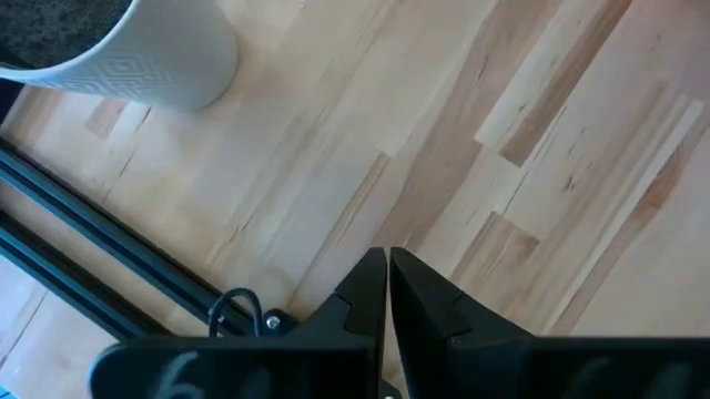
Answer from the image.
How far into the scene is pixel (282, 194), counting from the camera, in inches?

11.9 inches

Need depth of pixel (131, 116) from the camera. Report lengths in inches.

12.4 inches

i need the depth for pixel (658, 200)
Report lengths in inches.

10.8 inches

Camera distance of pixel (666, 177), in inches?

10.8 inches

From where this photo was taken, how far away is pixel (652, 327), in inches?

10.8 inches

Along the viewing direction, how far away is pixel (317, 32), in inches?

11.8 inches

